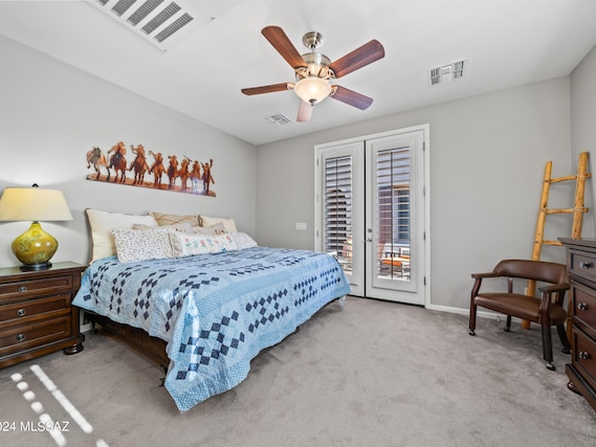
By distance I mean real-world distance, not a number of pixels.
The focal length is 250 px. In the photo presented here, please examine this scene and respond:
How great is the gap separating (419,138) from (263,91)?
2.23 metres

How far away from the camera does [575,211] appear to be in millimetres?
2204

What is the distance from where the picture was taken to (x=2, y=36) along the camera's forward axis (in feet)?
7.69

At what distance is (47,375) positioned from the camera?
6.36 feet

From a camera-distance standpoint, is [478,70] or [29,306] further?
[478,70]

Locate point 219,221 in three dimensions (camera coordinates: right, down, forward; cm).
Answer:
(-121, -3, 401)

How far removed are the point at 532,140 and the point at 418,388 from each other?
289 cm

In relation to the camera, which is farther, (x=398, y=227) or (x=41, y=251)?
(x=398, y=227)

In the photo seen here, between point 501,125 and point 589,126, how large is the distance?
29.8 inches

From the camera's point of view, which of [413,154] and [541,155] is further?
[413,154]

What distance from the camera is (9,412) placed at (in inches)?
61.8

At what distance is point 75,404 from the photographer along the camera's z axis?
5.30 feet

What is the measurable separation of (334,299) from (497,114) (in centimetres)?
293

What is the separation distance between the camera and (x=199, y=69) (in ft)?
8.70

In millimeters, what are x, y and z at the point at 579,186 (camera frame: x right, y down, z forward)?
(2662, -344, 2195)

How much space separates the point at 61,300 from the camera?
7.34ft

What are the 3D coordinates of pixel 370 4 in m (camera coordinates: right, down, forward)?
(0.53, -1.59, 1.79)

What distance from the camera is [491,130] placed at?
2850 millimetres

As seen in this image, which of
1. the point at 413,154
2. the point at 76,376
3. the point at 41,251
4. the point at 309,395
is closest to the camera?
the point at 309,395

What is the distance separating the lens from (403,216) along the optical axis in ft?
11.2

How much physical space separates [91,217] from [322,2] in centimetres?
292

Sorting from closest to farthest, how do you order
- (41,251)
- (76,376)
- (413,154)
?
(76,376) → (41,251) → (413,154)

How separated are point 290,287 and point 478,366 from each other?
1.60m
